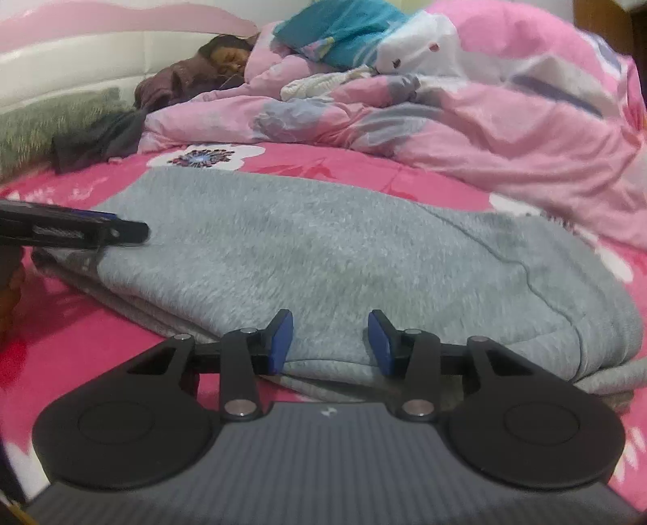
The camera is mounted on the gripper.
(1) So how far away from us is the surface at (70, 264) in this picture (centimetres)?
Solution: 16.4
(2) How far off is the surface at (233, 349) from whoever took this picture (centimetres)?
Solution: 8.2
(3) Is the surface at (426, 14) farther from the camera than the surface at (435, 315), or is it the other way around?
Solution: surface at (426, 14)
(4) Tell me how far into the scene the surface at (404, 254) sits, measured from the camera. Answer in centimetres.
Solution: 22.1
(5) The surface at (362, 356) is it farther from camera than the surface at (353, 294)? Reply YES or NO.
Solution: NO.
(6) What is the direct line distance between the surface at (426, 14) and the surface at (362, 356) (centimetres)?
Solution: 76.9
